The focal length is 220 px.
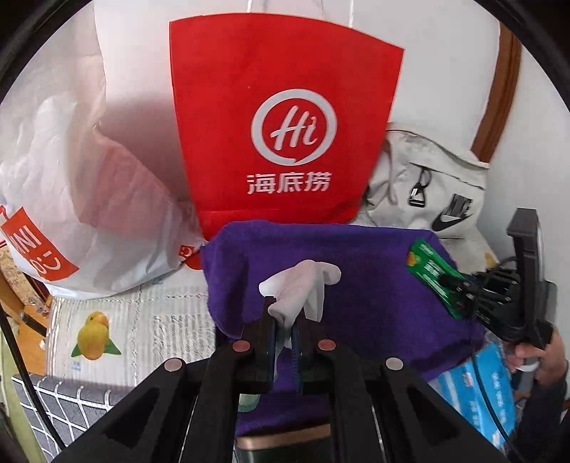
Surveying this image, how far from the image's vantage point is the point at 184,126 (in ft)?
0.551

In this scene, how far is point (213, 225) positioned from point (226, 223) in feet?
0.066

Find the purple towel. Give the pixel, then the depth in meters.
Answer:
(356, 285), 0.264 meters

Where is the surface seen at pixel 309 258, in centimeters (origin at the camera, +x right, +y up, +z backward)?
(3.6, -1.4, -28.0)

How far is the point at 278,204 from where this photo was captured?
0.865ft

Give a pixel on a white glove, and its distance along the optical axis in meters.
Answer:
[301, 290], 0.118 meters

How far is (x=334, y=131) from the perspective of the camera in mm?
200

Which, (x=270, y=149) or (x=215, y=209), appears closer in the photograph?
(x=270, y=149)

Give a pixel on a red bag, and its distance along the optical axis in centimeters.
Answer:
[285,125], 18.6 centimeters

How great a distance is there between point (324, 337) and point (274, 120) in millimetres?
185

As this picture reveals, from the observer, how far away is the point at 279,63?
0.137 meters

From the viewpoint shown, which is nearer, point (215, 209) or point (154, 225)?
point (154, 225)

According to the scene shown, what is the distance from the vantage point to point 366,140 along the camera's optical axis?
8.44 inches

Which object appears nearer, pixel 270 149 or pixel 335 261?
pixel 270 149

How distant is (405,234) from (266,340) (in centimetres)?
29.7

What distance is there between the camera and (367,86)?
16.2 cm

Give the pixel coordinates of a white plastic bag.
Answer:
(89, 185)

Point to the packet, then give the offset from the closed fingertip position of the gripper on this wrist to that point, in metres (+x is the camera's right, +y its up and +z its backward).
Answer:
(433,274), offset (0.222, -0.005, -0.132)

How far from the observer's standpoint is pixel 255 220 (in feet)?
0.894

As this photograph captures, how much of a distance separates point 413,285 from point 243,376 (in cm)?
28.7

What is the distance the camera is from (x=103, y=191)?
0.426ft

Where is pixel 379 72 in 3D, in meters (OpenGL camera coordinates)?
(0.099, 0.175, -0.150)
